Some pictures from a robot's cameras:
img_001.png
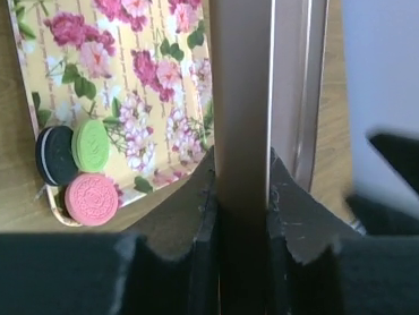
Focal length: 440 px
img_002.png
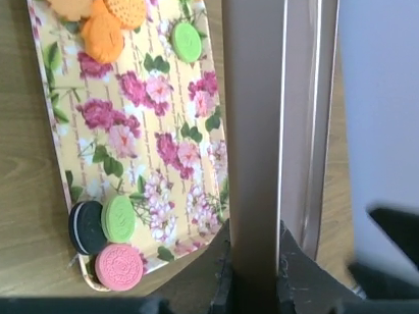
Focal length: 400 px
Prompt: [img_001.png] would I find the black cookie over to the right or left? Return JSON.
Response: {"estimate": "left"}

